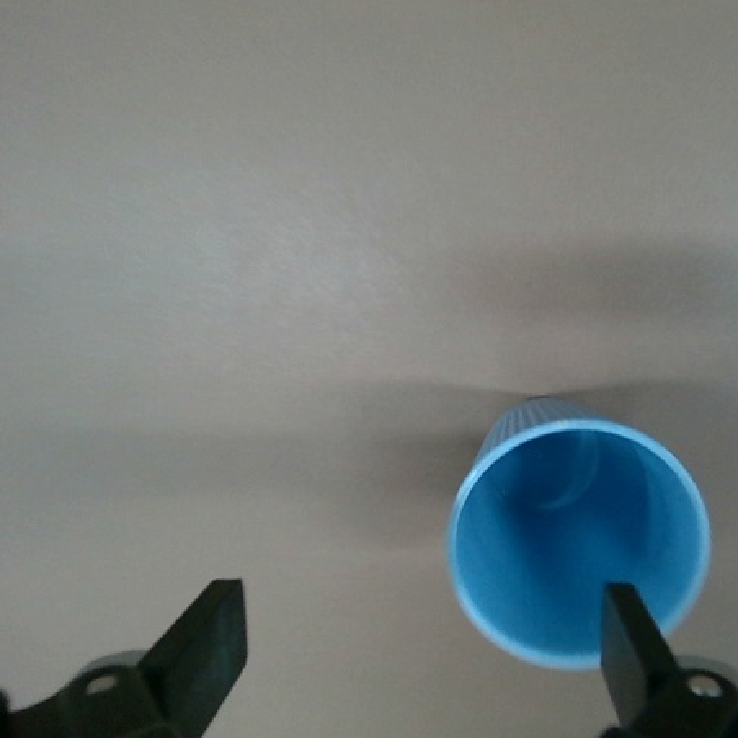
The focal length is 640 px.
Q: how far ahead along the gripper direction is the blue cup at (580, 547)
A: roughly 90 mm
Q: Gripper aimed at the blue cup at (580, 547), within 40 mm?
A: no
